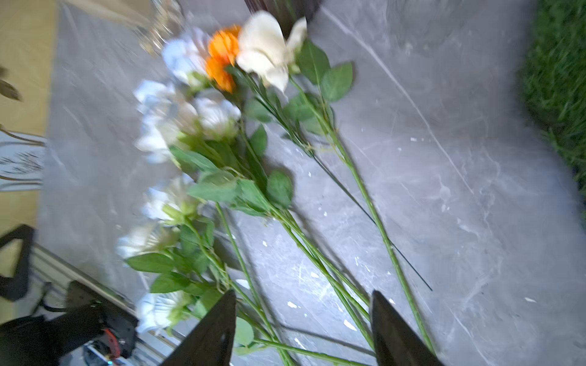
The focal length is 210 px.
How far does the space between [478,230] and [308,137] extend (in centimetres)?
21.6

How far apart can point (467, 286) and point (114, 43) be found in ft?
2.194

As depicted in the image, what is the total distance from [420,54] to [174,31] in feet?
1.198

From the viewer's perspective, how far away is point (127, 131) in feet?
1.268

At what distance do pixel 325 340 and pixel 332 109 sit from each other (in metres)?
0.285

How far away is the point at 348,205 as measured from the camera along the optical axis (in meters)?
0.262

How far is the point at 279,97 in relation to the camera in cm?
29.2

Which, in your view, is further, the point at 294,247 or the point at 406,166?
the point at 294,247

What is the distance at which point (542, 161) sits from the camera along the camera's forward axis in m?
0.202

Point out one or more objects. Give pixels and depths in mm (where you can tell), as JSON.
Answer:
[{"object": "pale blooms", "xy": [159, 126], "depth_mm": 229}, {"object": "grass mat", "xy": [558, 79]}]

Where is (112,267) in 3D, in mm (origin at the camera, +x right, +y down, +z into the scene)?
(-368, 154, 404)

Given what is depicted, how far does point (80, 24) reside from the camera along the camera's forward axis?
16.79 inches

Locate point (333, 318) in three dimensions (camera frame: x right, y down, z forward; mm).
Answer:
(44, 165, 270)

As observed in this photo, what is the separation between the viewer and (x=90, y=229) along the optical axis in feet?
1.395

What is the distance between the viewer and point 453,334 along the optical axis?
0.747ft

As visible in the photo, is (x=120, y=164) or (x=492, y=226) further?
(x=120, y=164)

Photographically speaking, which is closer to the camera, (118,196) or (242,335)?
(242,335)

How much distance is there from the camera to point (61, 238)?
45.9 cm
